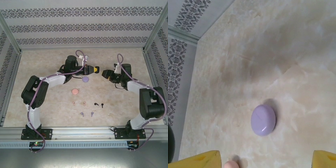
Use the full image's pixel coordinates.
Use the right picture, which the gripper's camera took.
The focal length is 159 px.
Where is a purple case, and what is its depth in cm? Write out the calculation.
Position in the image: (262, 119)
Edge pixels: (263, 104), (263, 136)
Span in the image = 136 - 104 = 32 px
Actual span ≈ 4.8 cm
Distance = focal length * actual span / span in the image = 159 * 4.8 / 32 = 23.8 cm
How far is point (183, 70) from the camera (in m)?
0.773
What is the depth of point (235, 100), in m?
0.357
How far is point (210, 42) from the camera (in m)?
0.585
